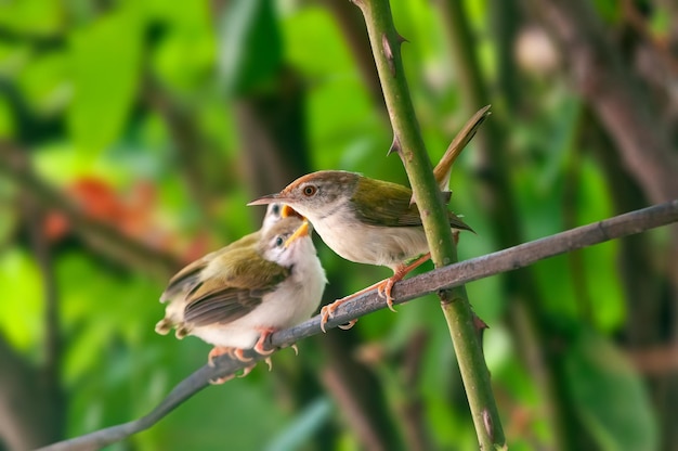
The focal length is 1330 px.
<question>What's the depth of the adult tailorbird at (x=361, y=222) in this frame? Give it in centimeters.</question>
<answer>About 45.1 centimeters.</answer>
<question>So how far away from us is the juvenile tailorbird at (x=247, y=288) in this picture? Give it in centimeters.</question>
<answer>About 51.7 centimeters.</answer>
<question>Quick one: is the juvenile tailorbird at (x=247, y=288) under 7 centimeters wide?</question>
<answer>Yes.</answer>
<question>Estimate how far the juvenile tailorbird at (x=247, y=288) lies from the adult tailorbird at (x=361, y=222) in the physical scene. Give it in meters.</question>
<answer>About 0.083 meters.</answer>
